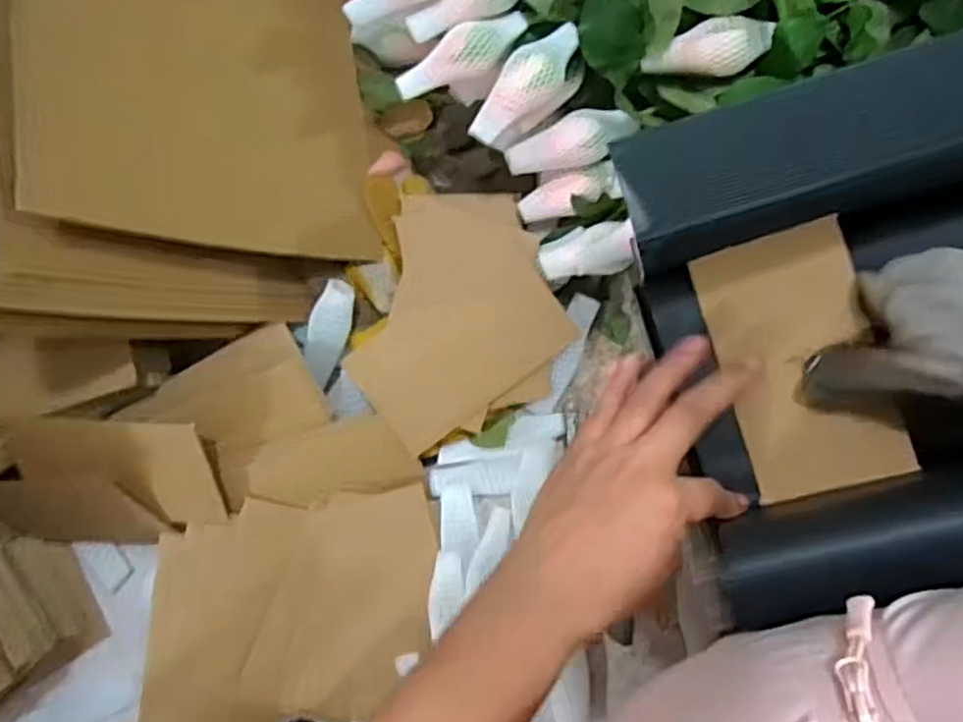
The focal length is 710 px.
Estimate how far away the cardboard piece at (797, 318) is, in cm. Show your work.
Opposite edges: (762, 237), (843, 488)
Real span ≈ 14.1 cm
Span in the image = √((843 − 762)² + (488 − 237)²) = 264 px
Depth = focal length × real span ÷ span in the image = 710 × 14.1 ÷ 264 = 37.9 cm
